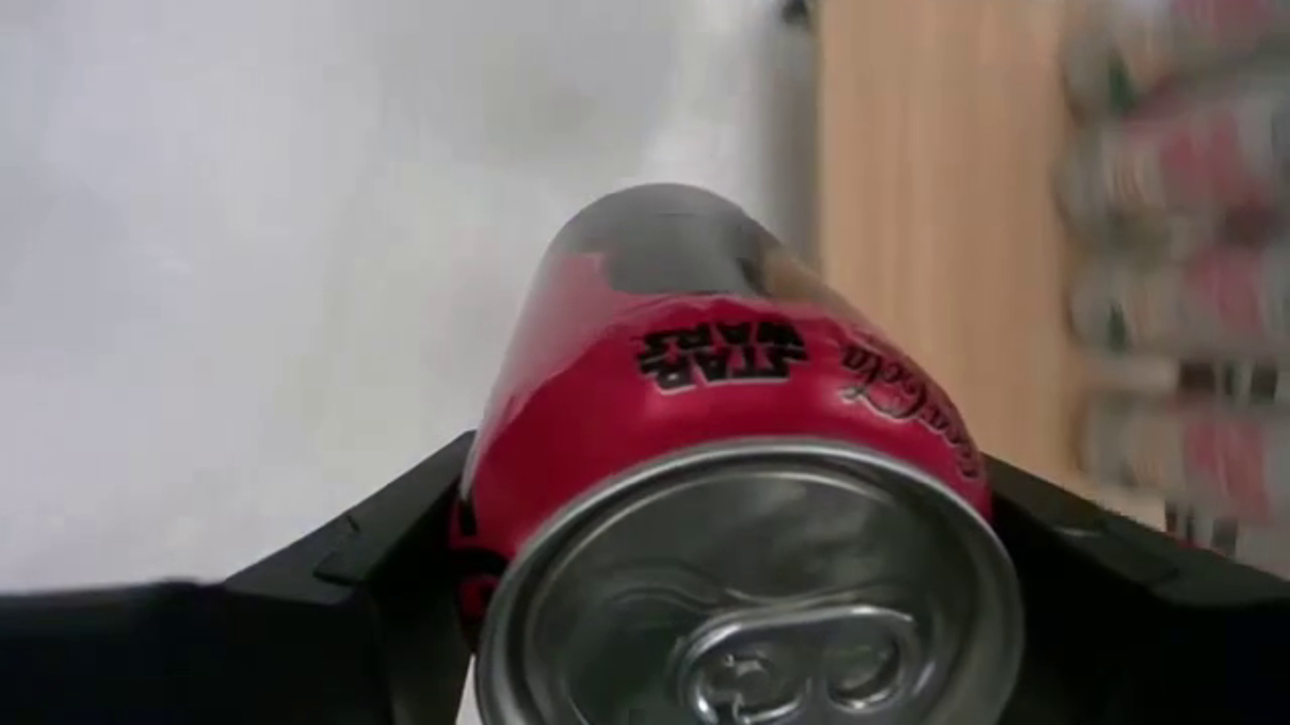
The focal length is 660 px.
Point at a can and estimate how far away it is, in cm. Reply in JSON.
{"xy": [722, 512], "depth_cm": 6.8}
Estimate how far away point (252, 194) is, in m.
0.289
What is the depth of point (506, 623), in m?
0.070
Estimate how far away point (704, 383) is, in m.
0.068
